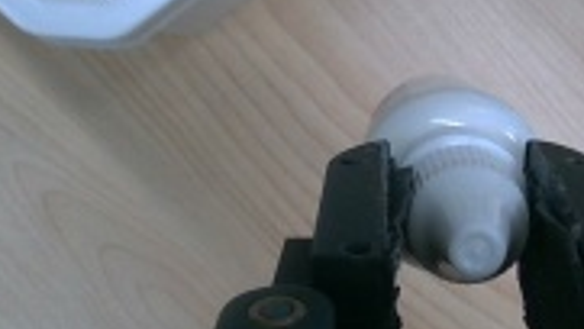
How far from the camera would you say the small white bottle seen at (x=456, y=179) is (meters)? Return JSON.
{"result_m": 0.10}
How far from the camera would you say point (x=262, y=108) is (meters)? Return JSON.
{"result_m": 0.28}
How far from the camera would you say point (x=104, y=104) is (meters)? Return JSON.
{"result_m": 0.28}
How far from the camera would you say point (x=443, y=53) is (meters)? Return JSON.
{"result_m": 0.27}
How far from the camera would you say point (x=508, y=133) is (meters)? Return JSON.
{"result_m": 0.12}
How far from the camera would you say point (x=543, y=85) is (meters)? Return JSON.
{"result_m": 0.27}
